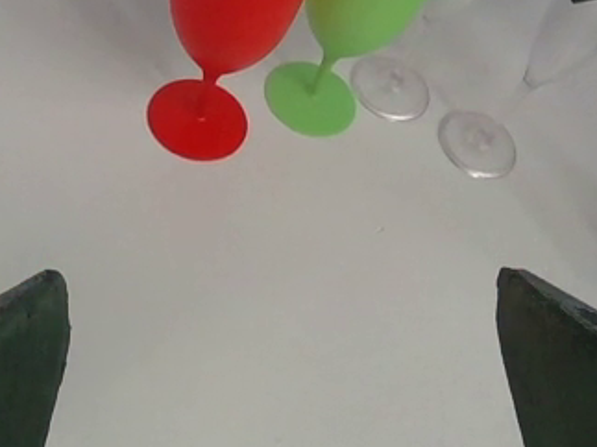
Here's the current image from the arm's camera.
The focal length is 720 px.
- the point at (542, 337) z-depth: 125 millimetres.
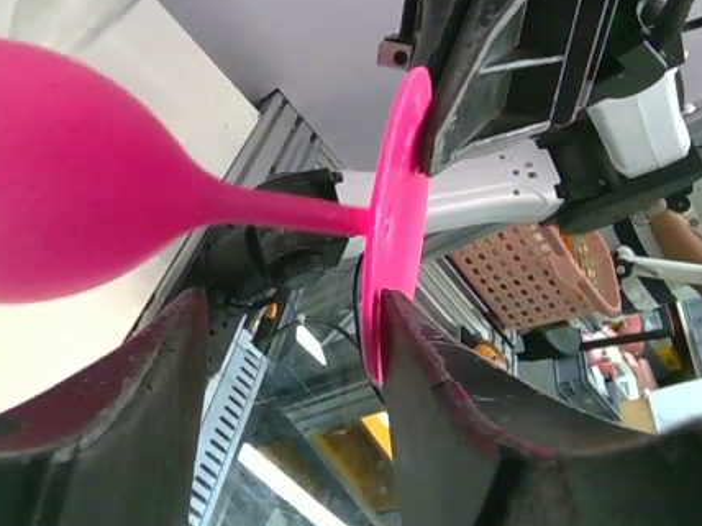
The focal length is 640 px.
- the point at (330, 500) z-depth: 602 millimetres.
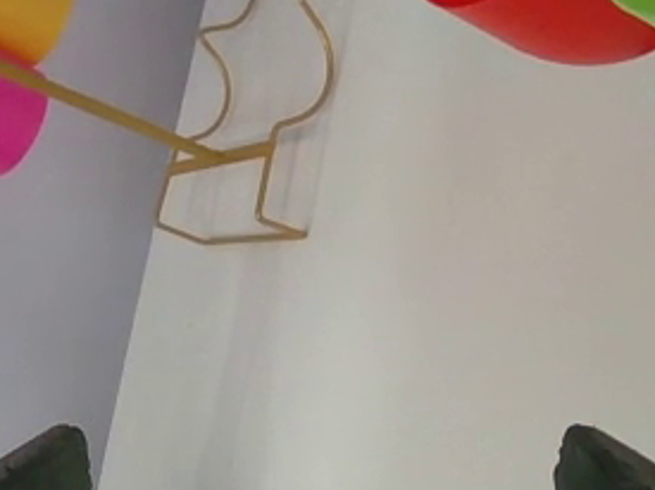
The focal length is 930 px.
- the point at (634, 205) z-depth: 450 millimetres.
